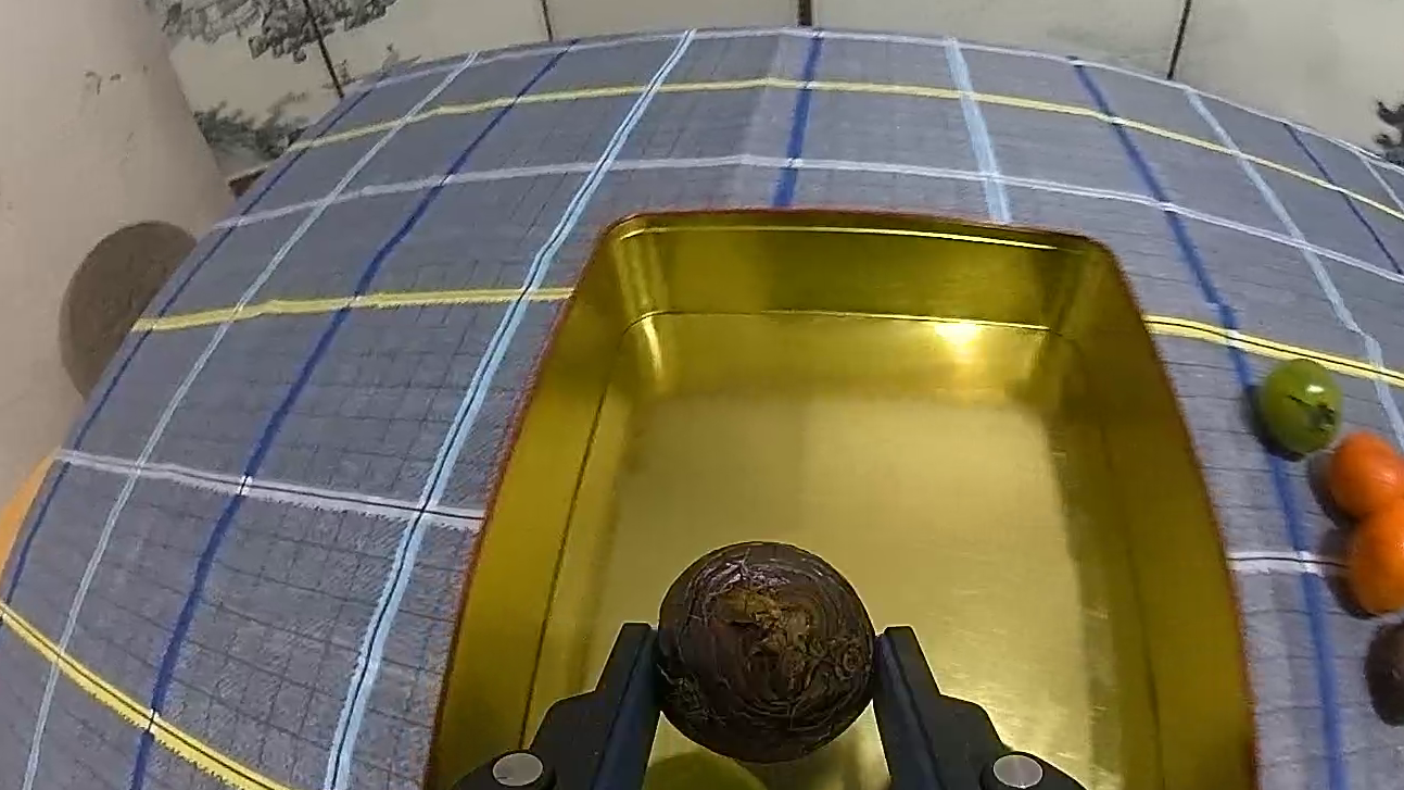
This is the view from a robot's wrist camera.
[request] Based on the photo, is the dark brown wrinkled round fruit at column 763, row 632 too wide to grip with fingers that open to 0.07 m? Reply YES or NO.
[reply] NO.
[request] Tell me whether the dark brown wrinkled round fruit at column 763, row 632 needs to go down or up in the image to reach the shiny gold rectangular metal tin at column 938, row 406.
[reply] Up.
[request] To get the shiny gold rectangular metal tin at column 938, row 406 over to the dark brown wrinkled round fruit at column 763, row 632, would it have to move closer to the camera or farther from the camera?
[reply] Closer.
